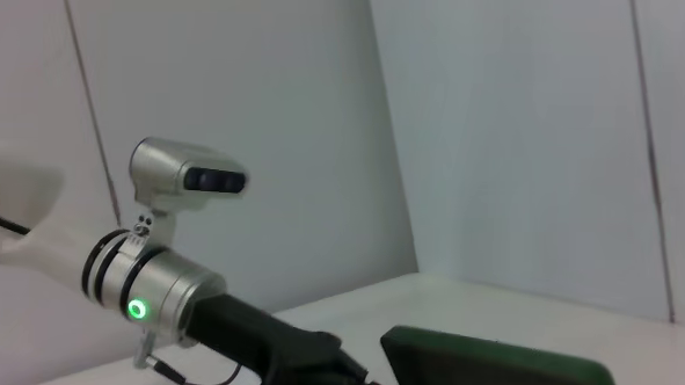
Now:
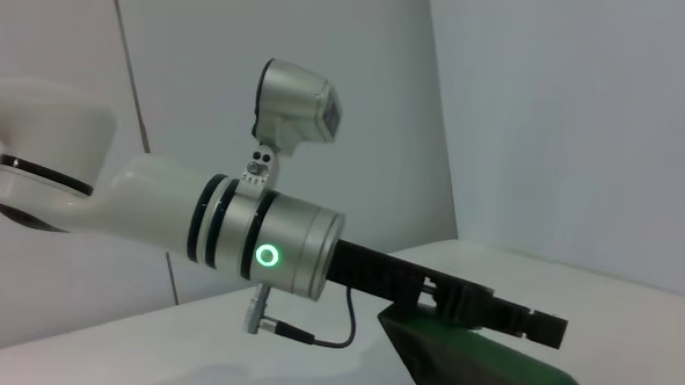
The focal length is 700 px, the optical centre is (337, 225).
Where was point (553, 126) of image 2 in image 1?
[499, 162]
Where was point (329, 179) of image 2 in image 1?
[292, 221]
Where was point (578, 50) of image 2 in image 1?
[516, 92]
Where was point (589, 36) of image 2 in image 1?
[524, 79]
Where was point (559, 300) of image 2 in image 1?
[515, 325]
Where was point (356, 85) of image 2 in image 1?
[313, 131]
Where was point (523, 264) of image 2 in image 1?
[480, 293]
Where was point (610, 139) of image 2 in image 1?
[550, 172]
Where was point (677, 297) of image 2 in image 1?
[622, 315]
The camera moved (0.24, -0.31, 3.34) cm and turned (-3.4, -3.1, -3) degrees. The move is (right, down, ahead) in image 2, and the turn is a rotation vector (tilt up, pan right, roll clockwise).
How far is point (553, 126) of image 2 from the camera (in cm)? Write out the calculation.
Match in image 1: (499, 162)
Lens distortion: small
With the camera's turn undone = (499, 162) rotated by (3.4, 3.1, 3) degrees = (545, 128)
Disparity in x = 545 - 553 = -8 px, too small to triangulate
Depth ~ 68.6 cm
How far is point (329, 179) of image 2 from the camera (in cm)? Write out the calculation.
Match in image 1: (292, 221)
Lens distortion: small
With the camera's turn undone = (292, 221) rotated by (3.4, 3.1, 3) degrees = (331, 178)
Disparity in x = 331 - 329 = 2 px, too small to triangulate
Depth ~ 87.0 cm
